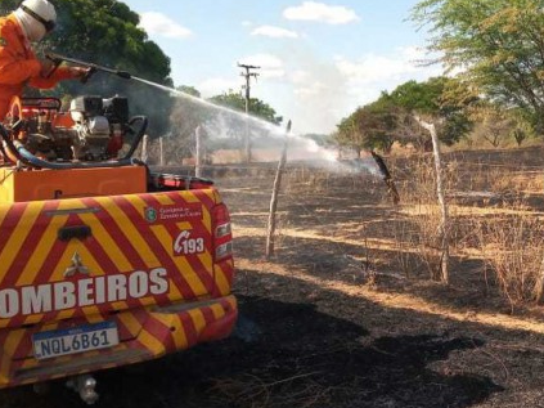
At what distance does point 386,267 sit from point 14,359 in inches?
219

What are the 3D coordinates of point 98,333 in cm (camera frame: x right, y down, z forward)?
(-99, 74, 381)

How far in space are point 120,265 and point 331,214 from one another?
33.6 ft

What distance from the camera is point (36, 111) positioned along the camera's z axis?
5.42 meters

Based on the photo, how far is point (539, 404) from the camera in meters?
4.05

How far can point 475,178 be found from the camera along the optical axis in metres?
17.8

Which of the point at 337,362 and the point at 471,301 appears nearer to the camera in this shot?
the point at 337,362

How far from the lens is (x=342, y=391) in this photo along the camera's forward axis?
4.51 m

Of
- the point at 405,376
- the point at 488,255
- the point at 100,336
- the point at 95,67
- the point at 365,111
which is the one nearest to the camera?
the point at 100,336

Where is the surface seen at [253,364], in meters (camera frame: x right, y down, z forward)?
(-0.13, 1.26, 5.14)

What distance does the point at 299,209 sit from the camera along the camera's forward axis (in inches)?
592

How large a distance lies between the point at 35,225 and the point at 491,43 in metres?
17.4

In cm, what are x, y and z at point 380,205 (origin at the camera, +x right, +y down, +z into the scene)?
(254, 3, 1499)

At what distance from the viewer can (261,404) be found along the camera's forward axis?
4377 millimetres

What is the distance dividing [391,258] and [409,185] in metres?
4.47

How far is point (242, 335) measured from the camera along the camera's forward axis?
5.89m

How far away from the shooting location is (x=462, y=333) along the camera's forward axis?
5.60m

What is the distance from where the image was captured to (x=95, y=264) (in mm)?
3777

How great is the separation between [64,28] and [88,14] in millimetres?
1328

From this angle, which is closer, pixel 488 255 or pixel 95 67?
pixel 95 67

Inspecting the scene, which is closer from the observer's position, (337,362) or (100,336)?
(100,336)

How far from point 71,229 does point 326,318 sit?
321cm

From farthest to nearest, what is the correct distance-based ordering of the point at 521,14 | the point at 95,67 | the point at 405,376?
the point at 521,14 > the point at 95,67 > the point at 405,376
